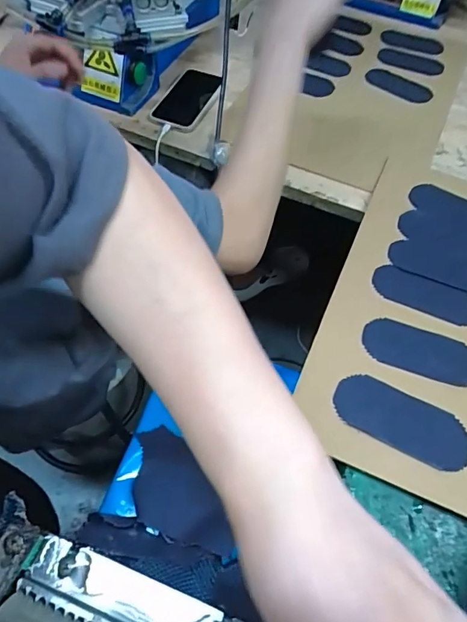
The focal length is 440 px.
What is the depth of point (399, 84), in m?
0.848
